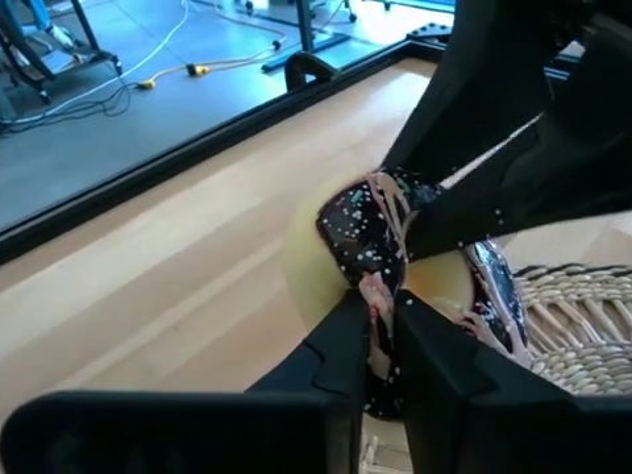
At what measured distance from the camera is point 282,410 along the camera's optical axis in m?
0.04

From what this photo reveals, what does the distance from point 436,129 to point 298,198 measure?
261mm

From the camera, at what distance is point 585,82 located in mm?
96

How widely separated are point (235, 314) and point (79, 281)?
0.13 meters

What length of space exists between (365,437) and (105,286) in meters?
0.22

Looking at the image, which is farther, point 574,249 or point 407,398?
point 574,249

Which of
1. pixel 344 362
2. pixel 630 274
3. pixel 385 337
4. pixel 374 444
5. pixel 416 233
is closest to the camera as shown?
pixel 344 362

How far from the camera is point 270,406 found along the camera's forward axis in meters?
0.04

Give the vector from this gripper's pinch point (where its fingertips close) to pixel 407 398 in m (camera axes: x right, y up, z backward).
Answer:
(0.003, -0.011, 0.028)

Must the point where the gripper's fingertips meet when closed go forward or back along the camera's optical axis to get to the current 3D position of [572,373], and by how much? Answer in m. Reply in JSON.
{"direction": "forward", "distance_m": 0.123}

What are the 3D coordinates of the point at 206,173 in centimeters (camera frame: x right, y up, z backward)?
(-10.9, 6.3, -42.8)

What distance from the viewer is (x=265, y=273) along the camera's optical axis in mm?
320

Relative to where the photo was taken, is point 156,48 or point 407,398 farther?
point 156,48

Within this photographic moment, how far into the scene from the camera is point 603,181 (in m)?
0.11

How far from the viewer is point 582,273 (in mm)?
284

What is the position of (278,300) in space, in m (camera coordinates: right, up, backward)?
(-0.026, -0.045, -0.299)

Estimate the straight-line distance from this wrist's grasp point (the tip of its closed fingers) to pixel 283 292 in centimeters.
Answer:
19.9

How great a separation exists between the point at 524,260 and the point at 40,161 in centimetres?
259.4

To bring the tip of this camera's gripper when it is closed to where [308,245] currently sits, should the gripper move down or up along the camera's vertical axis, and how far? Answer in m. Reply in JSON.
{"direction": "up", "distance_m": 0.018}

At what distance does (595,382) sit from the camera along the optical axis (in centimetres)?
22.6

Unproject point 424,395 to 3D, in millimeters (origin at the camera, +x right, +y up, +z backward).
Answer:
(18, -26, -70)

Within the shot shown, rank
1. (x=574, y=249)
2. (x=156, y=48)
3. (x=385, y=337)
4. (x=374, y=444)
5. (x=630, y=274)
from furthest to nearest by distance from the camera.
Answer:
(x=156, y=48), (x=574, y=249), (x=630, y=274), (x=374, y=444), (x=385, y=337)

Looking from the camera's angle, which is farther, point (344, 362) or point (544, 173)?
point (544, 173)

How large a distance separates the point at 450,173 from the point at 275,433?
125 millimetres

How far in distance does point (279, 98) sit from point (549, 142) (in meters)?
0.44

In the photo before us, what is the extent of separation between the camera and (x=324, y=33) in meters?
3.38

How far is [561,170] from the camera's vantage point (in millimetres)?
104
